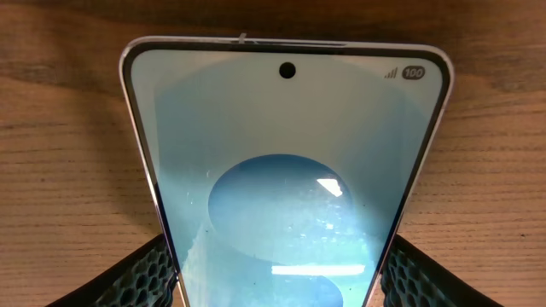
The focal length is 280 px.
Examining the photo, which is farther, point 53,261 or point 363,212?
point 53,261

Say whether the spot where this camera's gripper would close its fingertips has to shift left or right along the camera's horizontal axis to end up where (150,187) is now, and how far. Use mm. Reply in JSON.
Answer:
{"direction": "left", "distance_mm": 35}

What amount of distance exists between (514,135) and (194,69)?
0.09 metres

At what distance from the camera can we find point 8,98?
6.8cm

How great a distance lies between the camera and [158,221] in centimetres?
9.1

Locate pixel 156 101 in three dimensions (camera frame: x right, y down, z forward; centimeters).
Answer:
(-2.7, -1.2, 6.2)

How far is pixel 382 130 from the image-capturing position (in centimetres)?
6.6

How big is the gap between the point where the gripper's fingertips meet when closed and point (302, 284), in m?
0.02

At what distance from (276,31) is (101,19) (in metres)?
0.04

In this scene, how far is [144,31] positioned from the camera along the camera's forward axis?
0.06 m

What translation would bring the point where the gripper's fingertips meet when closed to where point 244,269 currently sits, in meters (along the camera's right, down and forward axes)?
(-0.009, 0.005, -0.003)

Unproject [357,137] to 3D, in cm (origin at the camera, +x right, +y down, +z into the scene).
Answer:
(2.0, -0.4, 6.7)

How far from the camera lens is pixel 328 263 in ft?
0.30

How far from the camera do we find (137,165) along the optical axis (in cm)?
7.9

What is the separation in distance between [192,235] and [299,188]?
3.7cm

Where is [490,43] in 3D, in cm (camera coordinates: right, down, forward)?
(4.9, -2.5, 6.2)

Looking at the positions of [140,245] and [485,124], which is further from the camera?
[140,245]

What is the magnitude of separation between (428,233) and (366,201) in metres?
0.04

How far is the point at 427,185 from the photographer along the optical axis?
8.4 centimetres

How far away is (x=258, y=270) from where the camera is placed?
0.304 ft

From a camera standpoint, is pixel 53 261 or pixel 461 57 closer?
pixel 461 57

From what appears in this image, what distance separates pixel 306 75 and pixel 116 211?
0.241ft

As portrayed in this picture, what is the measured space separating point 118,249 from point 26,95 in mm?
58

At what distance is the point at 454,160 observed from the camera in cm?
7.9
